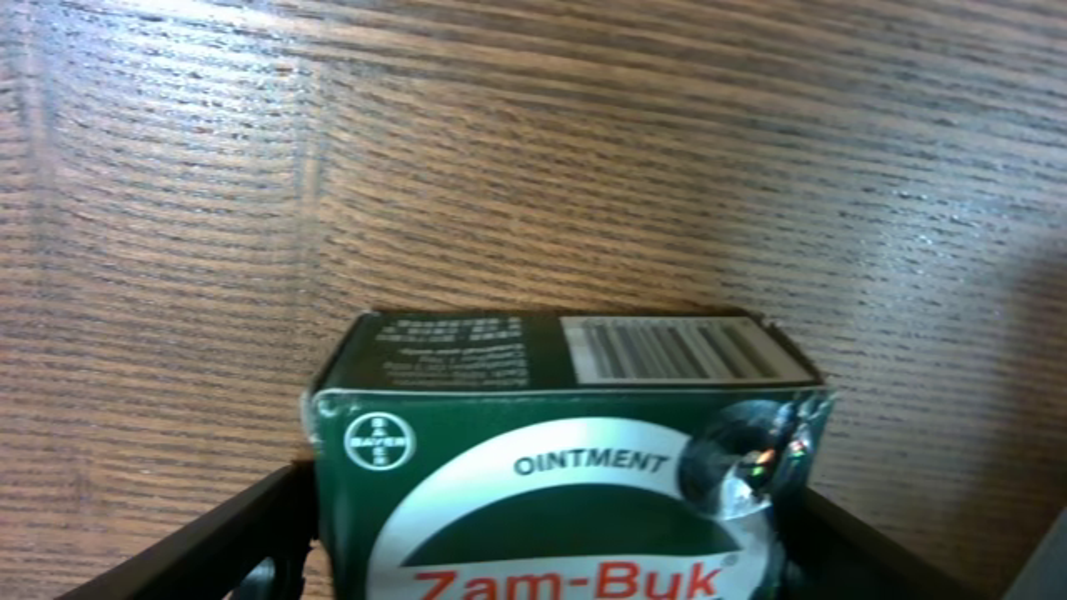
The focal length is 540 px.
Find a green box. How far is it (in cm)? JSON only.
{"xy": [564, 452], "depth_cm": 6.5}
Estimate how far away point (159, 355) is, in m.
0.09
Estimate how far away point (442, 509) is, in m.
0.07
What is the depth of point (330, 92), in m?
0.08
